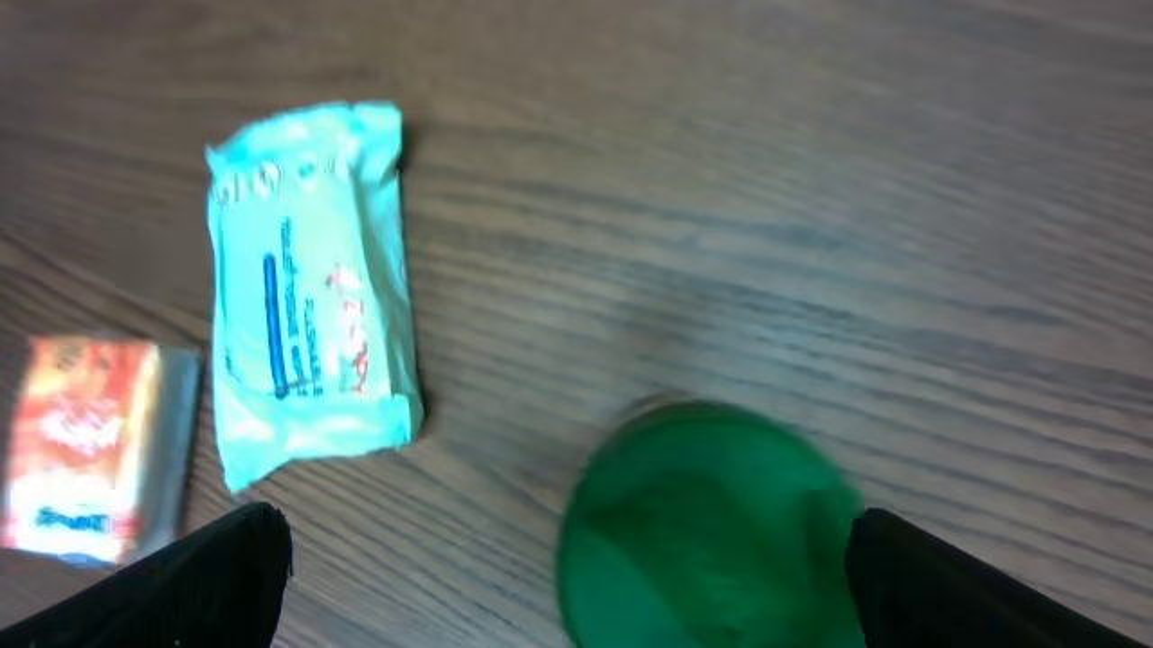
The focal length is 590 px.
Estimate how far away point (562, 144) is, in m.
0.214
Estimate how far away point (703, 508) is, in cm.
11.4
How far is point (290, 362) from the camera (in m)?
0.190
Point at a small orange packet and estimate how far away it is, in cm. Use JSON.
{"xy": [87, 450], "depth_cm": 19.8}
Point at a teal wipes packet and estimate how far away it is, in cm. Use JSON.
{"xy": [310, 288], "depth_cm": 19.1}
